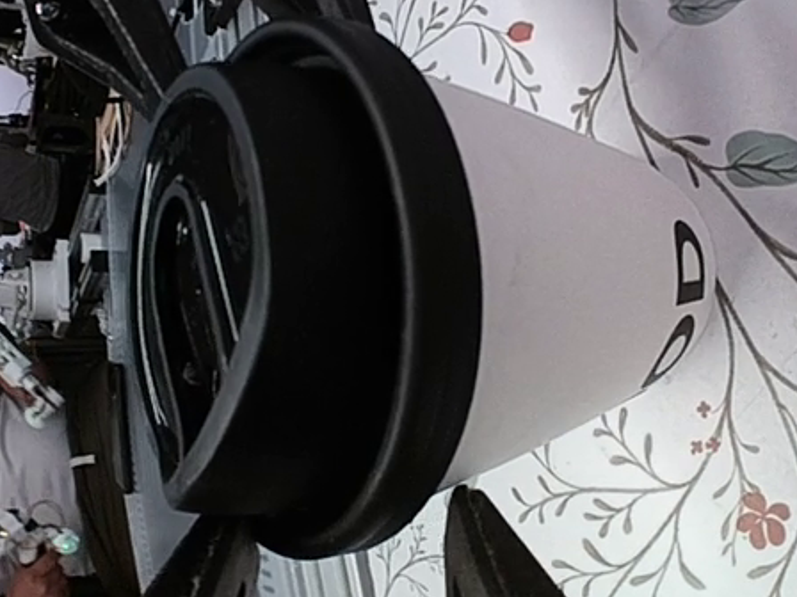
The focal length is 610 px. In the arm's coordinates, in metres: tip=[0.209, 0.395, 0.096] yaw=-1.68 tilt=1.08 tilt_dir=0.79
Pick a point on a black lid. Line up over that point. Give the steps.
Black lid: at (308, 288)
Spot straight below the gripper: (638, 419)
Gap right in the image ~ 0.026 m, after correcting for the viewing angle (in raw pixels, the point is left of the landing spot)
Gap up in the image ~ 0.039 m
Image right, in the arm's axes = (cos(yaw), sin(yaw)) = (cos(-1.68), sin(-1.68)) = (-0.109, -0.994)
Image up, in the arm's axes = (-sin(yaw), cos(yaw)) = (0.994, -0.109)
Move = gap right * image right + gap up * image up = 0.026 * (-0.109, -0.994) + 0.039 * (0.994, -0.109) = (0.036, -0.030) m
Target = tip + move = (0.209, 0.395) + (0.036, -0.030) = (0.245, 0.365) m
Distance to move = sqrt(0.036**2 + (-0.030)**2) = 0.047 m
Lined up to begin with (within 0.02 m)? 0.047 >= 0.02, so no
